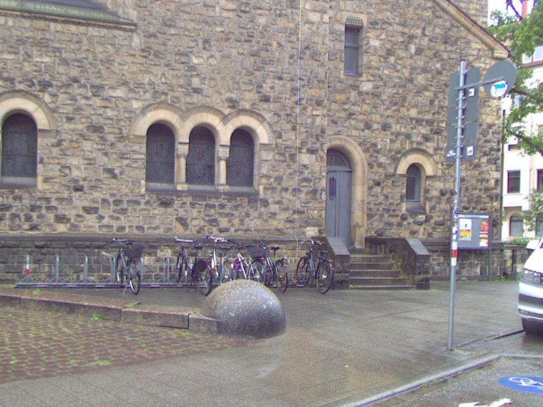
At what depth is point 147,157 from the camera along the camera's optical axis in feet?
43.4

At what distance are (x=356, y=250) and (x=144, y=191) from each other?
6.48 metres

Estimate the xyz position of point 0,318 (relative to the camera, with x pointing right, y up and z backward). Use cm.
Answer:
(-385, -156, -744)

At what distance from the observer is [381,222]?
53.9 ft

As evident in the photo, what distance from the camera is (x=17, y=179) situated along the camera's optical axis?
38.8 feet

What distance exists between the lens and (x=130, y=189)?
41.5 feet

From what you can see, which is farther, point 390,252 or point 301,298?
point 390,252

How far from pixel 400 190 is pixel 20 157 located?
1045 centimetres

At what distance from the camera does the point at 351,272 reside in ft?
44.0

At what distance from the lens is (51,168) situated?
39.2 ft

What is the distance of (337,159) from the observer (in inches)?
706

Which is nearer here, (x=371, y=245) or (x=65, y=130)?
(x=65, y=130)

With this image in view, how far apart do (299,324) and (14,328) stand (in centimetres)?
412

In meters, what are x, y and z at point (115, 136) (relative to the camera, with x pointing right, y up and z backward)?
(-3.59, 1.48, -12.51)

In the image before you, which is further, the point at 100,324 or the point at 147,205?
the point at 147,205

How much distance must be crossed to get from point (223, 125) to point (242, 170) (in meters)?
1.23

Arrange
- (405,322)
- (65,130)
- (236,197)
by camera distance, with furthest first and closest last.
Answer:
(236,197) → (65,130) → (405,322)

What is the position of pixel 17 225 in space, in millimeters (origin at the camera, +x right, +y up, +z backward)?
(-5528, -442, -11557)

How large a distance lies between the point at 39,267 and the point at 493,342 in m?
8.88

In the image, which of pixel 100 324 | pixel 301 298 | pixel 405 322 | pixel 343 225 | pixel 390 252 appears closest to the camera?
pixel 100 324

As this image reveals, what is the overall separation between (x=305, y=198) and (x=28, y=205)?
6696mm

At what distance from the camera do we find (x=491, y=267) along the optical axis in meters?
17.8

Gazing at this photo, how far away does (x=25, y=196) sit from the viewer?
11687 mm
